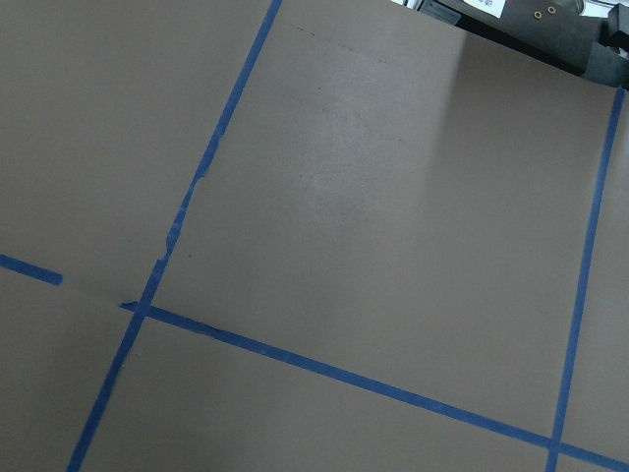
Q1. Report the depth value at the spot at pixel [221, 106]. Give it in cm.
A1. 45.1

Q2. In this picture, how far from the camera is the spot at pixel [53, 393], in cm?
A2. 37.2

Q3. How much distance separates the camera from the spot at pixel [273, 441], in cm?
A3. 39.1

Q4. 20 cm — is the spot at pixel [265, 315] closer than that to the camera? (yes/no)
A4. no

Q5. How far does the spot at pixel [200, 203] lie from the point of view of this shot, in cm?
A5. 42.6

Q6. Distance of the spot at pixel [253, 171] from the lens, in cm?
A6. 44.1

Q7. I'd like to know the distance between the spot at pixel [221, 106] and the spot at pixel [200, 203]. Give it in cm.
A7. 10.1

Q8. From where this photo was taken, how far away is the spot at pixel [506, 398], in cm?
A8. 43.2

